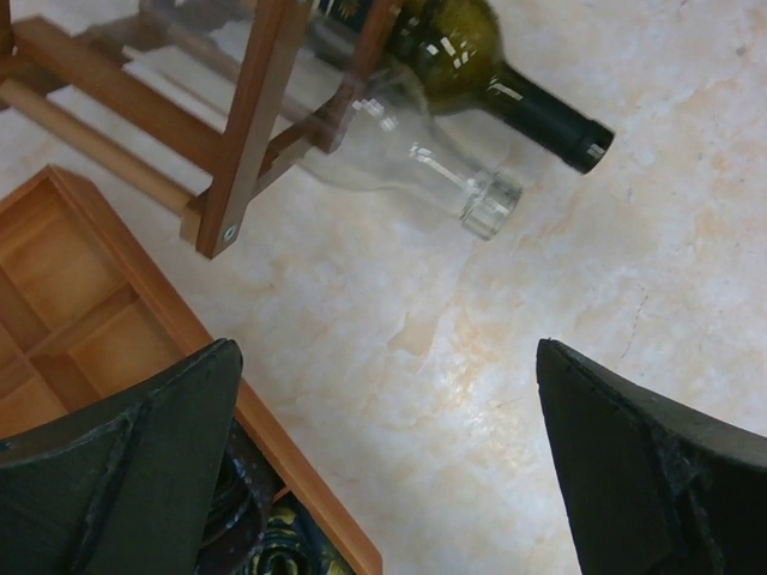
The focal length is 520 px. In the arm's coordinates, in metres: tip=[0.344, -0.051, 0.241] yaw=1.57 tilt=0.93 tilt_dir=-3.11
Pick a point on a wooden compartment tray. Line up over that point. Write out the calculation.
Wooden compartment tray: at (50, 289)
Going straight down, the gripper lands at: (400, 334)
Gap right in the picture ≈ -0.250 m
Gap up in the picture ≈ 0.033 m
Picture right, in the arm's axes = (cos(yaw), sin(yaw)) = (cos(1.57), sin(1.57)) = (0.001, 1.000)
Picture up, in the arm's axes = (-sin(yaw), cos(yaw)) = (-1.000, 0.001)
Move = gap right × picture right + gap up × picture up = -0.250 × (0.001, 1.000) + 0.033 × (-1.000, 0.001) = (-0.033, -0.250) m
Goal = tip + move = (0.344, -0.051) + (-0.033, -0.250) = (0.311, -0.301) m
Length of the move = √((-0.033)² + (-0.250)²) = 0.252 m
Already lined up (within 0.02 m)? 0.252 ≥ 0.02, so no
